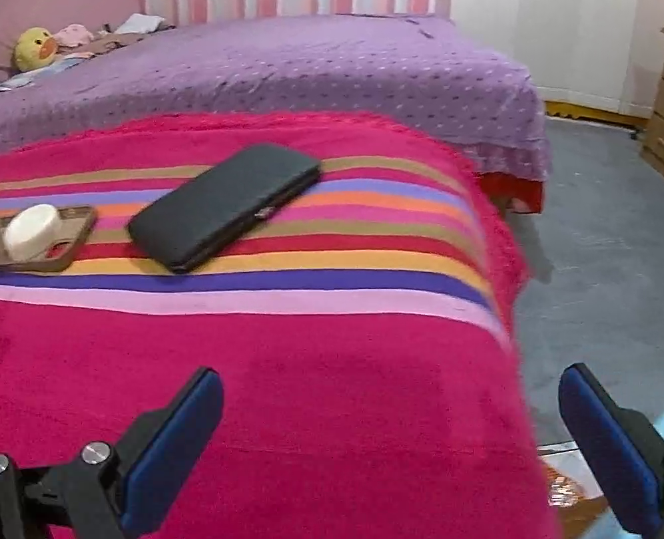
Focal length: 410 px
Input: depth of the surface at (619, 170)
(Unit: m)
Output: Estimated at 1.53 m.
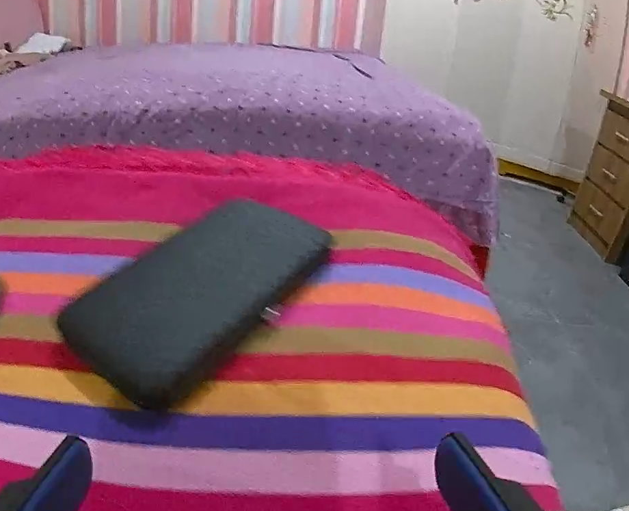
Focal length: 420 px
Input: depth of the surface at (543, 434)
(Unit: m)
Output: Estimated at 0.79 m.
